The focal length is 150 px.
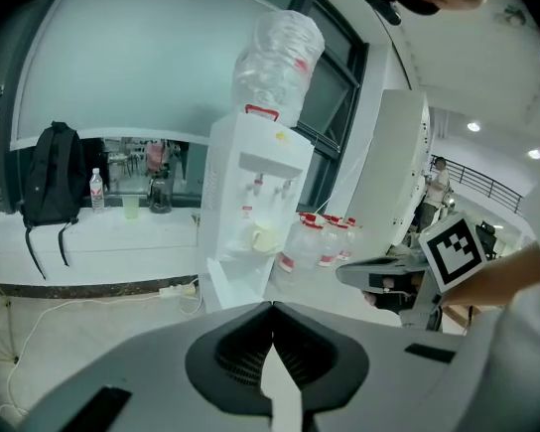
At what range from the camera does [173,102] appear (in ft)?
2.164

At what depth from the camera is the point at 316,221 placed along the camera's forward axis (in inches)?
44.77

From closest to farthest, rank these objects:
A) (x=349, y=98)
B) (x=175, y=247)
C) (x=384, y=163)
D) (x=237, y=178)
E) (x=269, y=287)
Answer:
(x=237, y=178) < (x=175, y=247) < (x=269, y=287) < (x=384, y=163) < (x=349, y=98)

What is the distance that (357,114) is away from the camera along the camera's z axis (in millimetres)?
1278

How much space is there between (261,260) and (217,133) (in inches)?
19.81

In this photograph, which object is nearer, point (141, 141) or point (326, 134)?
point (141, 141)

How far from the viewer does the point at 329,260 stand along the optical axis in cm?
105.4

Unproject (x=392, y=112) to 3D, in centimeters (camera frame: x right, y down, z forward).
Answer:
(111.3, -96.7, 100.3)

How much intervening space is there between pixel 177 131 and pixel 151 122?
158 millimetres

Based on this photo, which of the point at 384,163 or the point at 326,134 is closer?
the point at 384,163

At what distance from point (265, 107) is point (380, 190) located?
1241 millimetres

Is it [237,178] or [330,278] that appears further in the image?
[330,278]

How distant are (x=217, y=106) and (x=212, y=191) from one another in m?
0.694

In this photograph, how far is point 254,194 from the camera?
437mm

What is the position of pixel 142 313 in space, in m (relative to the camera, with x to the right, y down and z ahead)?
(-0.611, 0.453, 0.501)

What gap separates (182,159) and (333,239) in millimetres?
1187

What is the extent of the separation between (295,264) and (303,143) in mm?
673

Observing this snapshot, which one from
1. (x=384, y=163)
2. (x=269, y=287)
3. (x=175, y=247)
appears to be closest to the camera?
(x=175, y=247)

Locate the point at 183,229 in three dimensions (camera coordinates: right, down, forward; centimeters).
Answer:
(-40.3, 6.1, 63.8)

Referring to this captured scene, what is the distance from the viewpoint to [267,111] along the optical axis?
0.417m

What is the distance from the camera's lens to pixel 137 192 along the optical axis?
0.787m

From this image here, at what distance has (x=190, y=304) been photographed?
25.44 inches

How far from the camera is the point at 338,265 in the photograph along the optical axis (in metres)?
1.197
